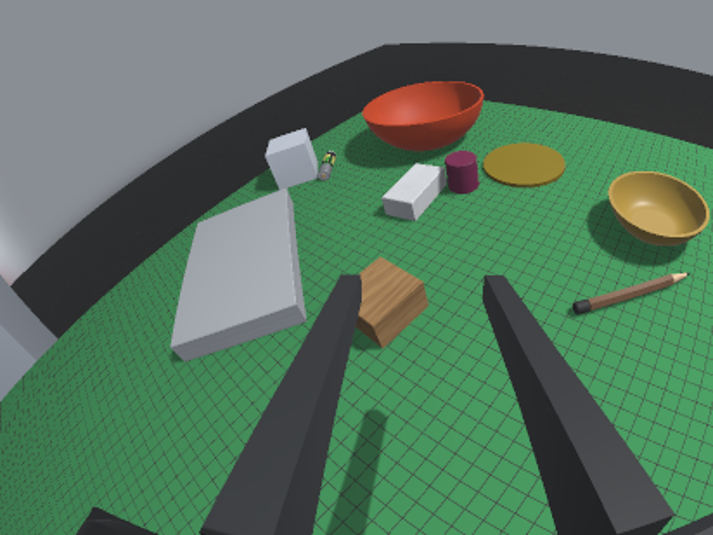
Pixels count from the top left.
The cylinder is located 22.0cm from the end effector's fingertips.
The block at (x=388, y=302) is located 10.2cm from the end effector's fingertips.
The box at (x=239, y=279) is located 20.8cm from the end effector's fingertips.
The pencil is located 16.4cm from the end effector's fingertips.
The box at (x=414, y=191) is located 20.7cm from the end effector's fingertips.
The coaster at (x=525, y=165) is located 27.2cm from the end effector's fingertips.
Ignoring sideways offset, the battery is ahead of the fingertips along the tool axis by 30.9cm.
